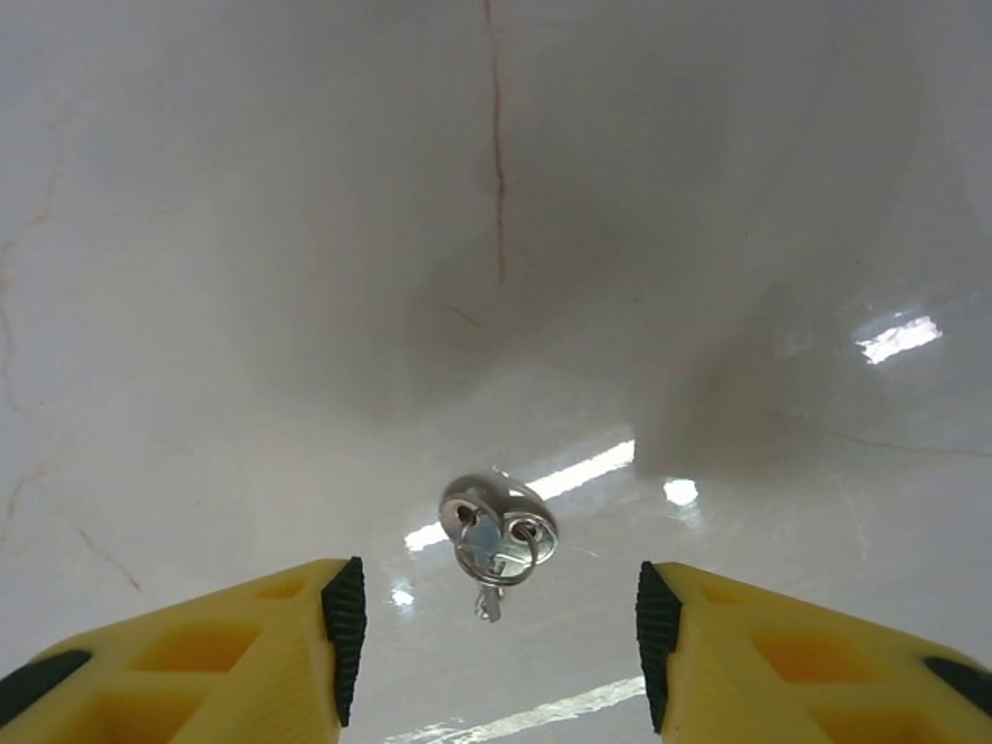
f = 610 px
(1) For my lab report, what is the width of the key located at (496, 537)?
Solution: Best guess: 2.2 cm.
